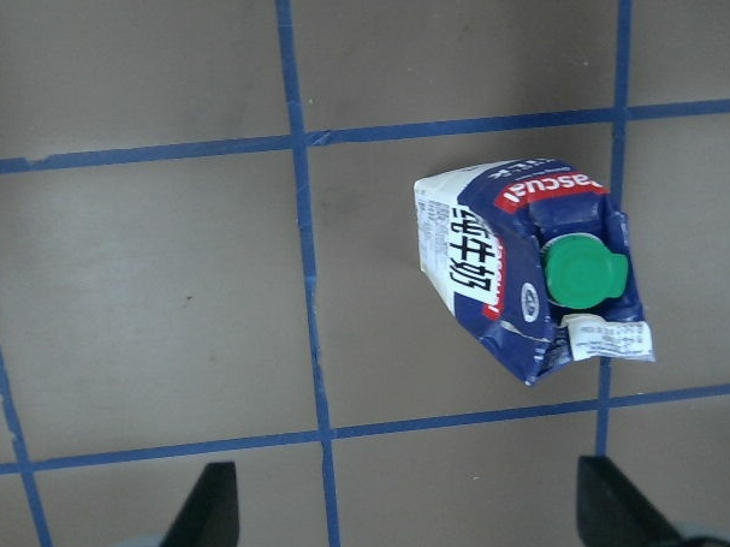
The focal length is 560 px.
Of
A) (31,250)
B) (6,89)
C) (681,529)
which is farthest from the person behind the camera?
(681,529)

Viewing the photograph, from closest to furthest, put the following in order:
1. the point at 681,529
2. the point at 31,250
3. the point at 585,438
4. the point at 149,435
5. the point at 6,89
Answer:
the point at 6,89, the point at 31,250, the point at 149,435, the point at 585,438, the point at 681,529

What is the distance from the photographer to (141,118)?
15.36 inches

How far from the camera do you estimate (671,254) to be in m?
0.450

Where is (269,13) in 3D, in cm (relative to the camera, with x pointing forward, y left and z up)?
(37.8, 6.5, 17.6)

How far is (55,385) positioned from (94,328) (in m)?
0.059

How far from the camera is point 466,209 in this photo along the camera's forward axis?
0.307 m

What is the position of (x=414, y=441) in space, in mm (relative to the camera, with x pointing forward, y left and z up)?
(479, -42, -144)

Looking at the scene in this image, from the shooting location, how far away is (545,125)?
414 mm

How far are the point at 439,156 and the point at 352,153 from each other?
2.53 inches

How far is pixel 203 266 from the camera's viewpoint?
422 millimetres

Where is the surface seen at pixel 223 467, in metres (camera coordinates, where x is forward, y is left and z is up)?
(0.142, 0.036, -0.049)

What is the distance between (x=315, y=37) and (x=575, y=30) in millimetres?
184

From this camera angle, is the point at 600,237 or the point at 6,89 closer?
the point at 600,237

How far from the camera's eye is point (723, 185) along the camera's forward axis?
43.7 cm

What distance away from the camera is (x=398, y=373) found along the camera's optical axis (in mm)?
460

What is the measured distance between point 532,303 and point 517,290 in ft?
0.049

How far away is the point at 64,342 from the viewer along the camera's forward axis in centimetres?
43.0

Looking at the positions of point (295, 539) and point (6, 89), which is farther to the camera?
point (295, 539)

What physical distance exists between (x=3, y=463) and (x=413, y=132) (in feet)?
1.386

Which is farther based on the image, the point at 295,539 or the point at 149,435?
the point at 295,539

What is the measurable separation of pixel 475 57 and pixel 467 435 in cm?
30.5

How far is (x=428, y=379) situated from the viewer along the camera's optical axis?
464 millimetres
